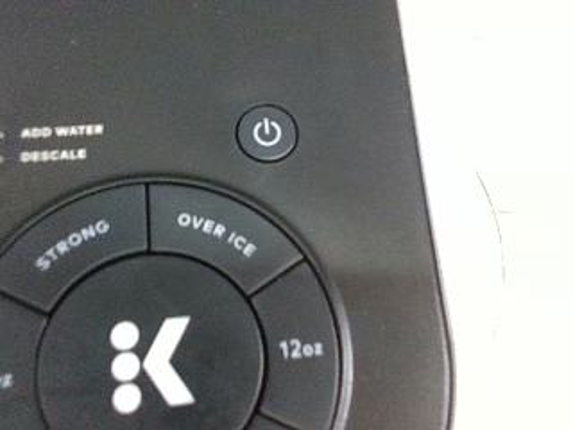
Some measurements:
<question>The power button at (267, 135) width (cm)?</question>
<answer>Best guess: 1.2 cm.</answer>
